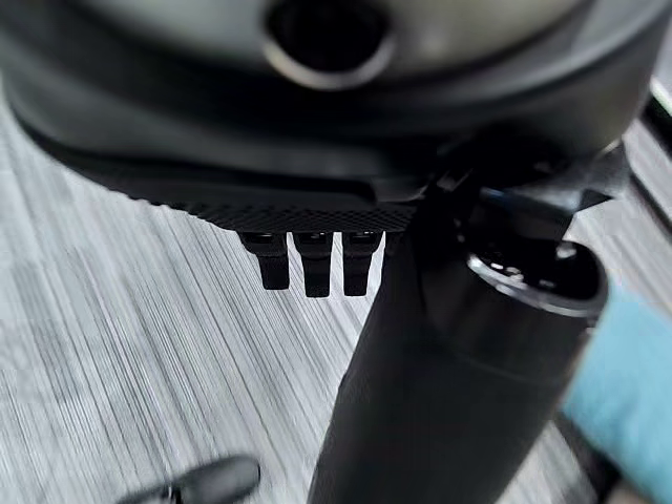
Do you think the point at 394,364 or the point at 545,56 is closer to the camera?
The point at 545,56.
Do you think the point at 379,421 or the point at 222,333 is closer to the camera?
The point at 379,421.
Do you think the point at 408,274 or the point at 219,344 is closer to the camera?
The point at 408,274.
Distance from camera to the point at 442,130: does it exceed 40mm? True or false?
True.
